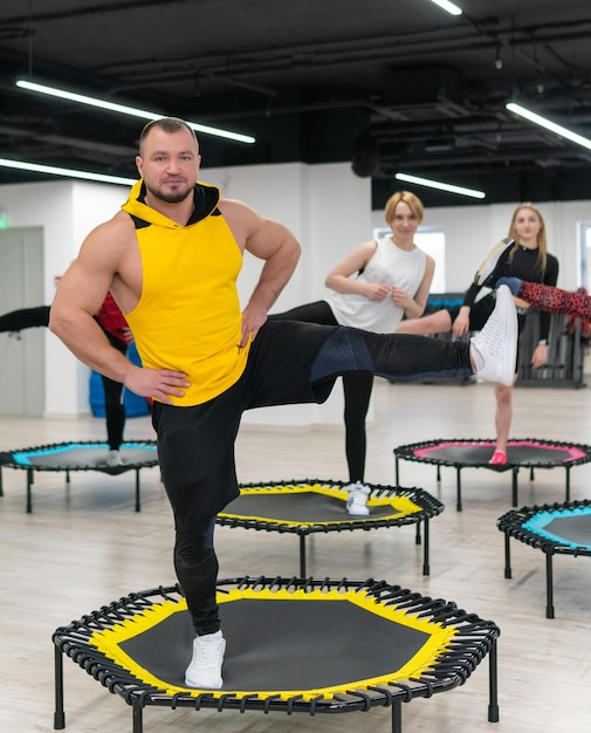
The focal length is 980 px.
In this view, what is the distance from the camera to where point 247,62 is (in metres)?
9.03

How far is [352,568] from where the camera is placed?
4559 mm

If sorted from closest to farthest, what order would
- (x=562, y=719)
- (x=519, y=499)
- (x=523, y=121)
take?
1. (x=562, y=719)
2. (x=519, y=499)
3. (x=523, y=121)

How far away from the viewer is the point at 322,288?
9.75 m

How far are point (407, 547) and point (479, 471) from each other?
2278 mm

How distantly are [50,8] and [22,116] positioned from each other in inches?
100

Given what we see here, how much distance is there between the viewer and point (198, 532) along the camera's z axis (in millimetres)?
2662

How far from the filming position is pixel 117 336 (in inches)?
228

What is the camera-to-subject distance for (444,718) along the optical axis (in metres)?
2.82

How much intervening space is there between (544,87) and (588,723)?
28.8 ft

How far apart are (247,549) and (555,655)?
6.62 ft

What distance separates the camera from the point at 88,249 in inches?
99.5

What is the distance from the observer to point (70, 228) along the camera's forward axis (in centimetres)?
1083

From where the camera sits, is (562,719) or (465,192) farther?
(465,192)

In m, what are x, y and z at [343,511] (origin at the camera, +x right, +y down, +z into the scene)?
(0.23, 0.69, 4.67)

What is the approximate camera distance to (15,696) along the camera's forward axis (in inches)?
118

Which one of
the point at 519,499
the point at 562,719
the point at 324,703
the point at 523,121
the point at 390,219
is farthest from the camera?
the point at 523,121

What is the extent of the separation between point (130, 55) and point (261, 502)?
574 cm

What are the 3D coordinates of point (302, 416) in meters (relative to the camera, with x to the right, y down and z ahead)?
(0.07, 0.49, 9.66)

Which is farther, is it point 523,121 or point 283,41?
point 523,121

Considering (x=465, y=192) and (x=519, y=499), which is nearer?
(x=519, y=499)

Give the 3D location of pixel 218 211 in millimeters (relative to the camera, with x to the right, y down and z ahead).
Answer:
(-214, -430, 2723)

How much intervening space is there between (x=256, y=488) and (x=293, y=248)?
2.41 meters
